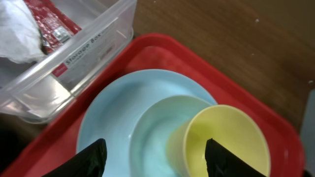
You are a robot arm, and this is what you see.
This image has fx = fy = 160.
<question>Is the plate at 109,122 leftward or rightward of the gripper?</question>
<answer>left</answer>
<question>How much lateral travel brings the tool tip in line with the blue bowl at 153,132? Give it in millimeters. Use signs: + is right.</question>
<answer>-4</answer>
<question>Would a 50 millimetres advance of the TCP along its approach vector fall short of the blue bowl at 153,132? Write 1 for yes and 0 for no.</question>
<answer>1</answer>
